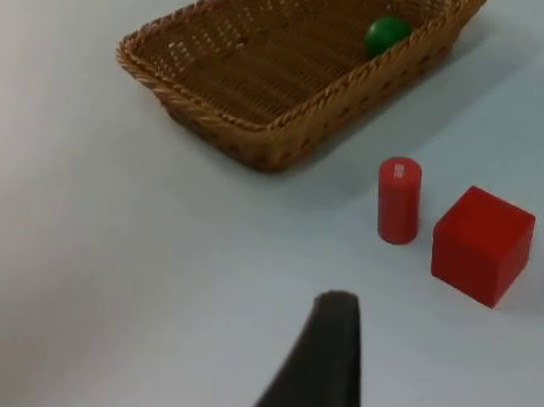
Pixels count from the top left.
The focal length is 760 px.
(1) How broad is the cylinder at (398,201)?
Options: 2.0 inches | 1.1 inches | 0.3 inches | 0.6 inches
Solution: 1.1 inches
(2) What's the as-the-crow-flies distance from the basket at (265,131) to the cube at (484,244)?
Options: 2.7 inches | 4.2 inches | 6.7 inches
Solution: 6.7 inches
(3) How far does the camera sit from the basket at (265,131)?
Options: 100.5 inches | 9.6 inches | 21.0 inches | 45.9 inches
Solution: 21.0 inches
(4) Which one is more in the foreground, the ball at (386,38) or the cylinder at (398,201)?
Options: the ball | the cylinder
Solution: the cylinder
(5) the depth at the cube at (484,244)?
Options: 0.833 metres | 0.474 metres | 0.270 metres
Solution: 0.474 metres
